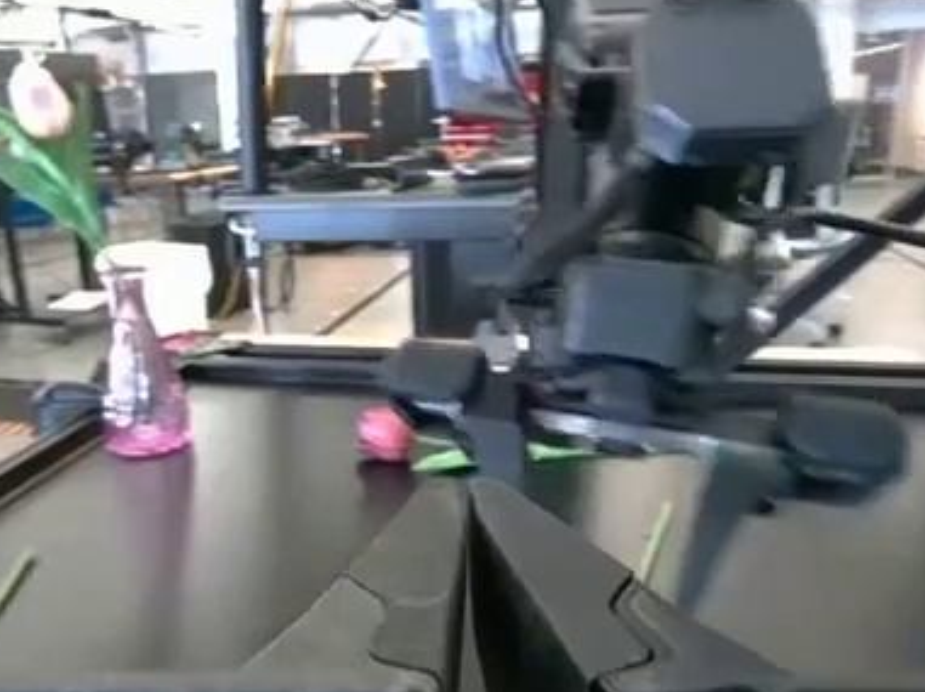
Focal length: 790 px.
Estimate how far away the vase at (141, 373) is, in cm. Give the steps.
True size ≈ 14.5 cm
Edge pixels: (131, 269), (150, 455)
Apparent size = √((150 - 131)² + (455 - 269)²) = 187 px
Depth = focal length × true size / apparent size = 790 × 14.5 / 187 = 61.3 cm
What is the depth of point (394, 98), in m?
4.717
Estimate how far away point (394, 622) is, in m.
0.065
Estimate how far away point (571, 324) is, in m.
0.258
